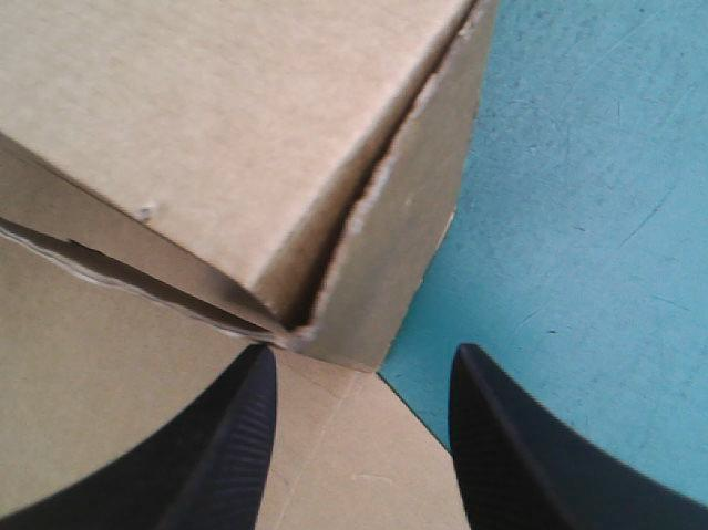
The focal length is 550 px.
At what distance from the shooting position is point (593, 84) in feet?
0.944

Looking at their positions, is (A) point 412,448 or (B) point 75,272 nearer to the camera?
(A) point 412,448

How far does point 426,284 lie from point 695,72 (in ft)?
0.576

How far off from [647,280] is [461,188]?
0.104 metres

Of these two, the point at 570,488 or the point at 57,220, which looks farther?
the point at 57,220

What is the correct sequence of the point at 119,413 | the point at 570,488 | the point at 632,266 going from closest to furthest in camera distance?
the point at 570,488, the point at 632,266, the point at 119,413

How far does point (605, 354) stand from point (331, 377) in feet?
0.470

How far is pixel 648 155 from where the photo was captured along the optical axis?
0.282m

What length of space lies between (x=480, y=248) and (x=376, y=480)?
137 millimetres

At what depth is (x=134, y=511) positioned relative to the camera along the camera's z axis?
0.064 m

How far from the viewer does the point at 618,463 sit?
7.8cm

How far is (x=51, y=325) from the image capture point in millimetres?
341

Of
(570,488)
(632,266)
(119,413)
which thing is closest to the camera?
(570,488)

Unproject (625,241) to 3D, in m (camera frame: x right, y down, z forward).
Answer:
(0.139, -0.012, 0.283)

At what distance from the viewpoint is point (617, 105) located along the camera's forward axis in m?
0.285

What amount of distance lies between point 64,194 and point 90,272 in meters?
0.053

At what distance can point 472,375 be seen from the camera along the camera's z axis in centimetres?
10.3

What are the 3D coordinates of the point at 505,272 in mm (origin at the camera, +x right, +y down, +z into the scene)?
(81, 4, 293)

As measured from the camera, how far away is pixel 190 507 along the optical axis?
0.218 feet

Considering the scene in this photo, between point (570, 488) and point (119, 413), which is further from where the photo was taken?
point (119, 413)

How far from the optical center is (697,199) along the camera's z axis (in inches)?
10.91

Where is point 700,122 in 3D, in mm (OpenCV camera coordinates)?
(176, -73, 278)

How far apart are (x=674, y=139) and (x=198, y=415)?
282 millimetres
